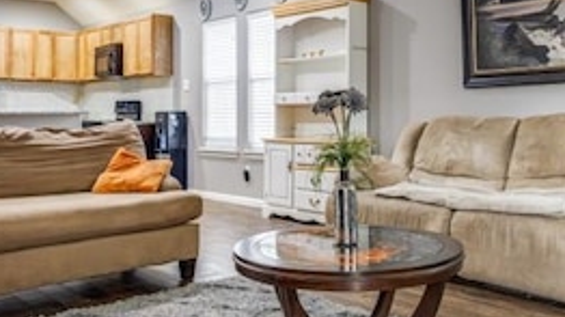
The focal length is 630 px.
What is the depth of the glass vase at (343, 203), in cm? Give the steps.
Endpoints: (344, 166), (346, 250)
Real size ≈ 32.7 cm
Size in the image = √((346 − 344)² + (250 − 166)²) = 84 px
Distance from the camera = focal length × real size ÷ size in the image = 630 × 32.7 ÷ 84 = 245.2 cm
